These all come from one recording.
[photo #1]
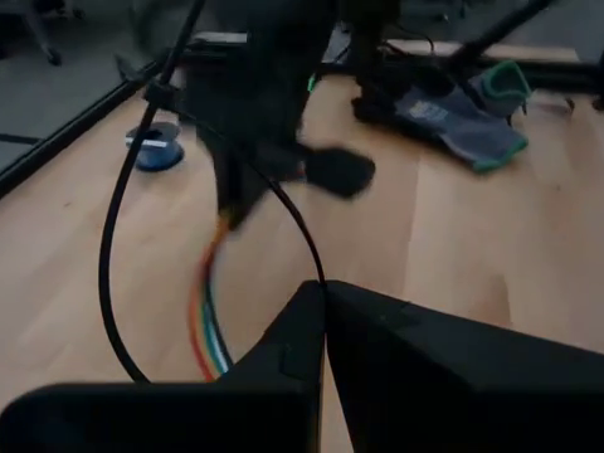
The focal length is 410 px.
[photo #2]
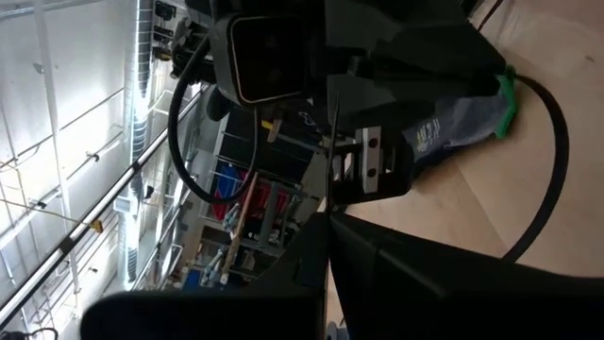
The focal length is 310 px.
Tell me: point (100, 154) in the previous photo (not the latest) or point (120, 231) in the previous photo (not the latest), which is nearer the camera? That's point (120, 231) in the previous photo (not the latest).
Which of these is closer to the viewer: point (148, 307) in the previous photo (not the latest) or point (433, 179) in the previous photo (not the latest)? Point (148, 307) in the previous photo (not the latest), I think.
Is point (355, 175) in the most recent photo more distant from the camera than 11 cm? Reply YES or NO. YES.
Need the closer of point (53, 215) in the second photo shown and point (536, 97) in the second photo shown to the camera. That would be point (536, 97) in the second photo shown.
